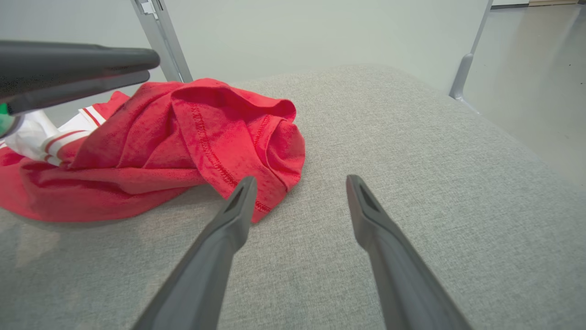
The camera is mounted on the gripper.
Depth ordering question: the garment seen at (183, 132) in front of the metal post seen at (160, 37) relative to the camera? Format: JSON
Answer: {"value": true}
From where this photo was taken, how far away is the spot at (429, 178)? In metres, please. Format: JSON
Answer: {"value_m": 0.205}
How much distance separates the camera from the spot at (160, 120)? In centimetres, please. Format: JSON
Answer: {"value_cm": 17.0}
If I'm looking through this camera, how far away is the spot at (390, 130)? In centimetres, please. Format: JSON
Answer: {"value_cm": 25.9}
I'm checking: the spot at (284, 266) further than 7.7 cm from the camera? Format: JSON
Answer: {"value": true}
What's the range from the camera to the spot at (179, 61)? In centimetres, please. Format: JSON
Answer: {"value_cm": 64.3}
